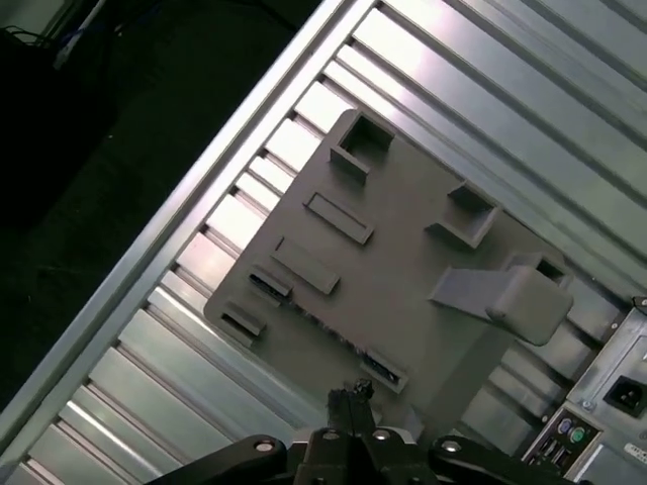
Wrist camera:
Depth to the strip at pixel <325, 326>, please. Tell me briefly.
Roughly 0.311 m.
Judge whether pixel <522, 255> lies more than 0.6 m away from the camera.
Nope.
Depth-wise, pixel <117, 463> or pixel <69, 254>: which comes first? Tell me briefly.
Pretty sure it's pixel <117, 463>.
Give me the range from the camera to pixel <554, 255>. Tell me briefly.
Depth: 0.320 m.
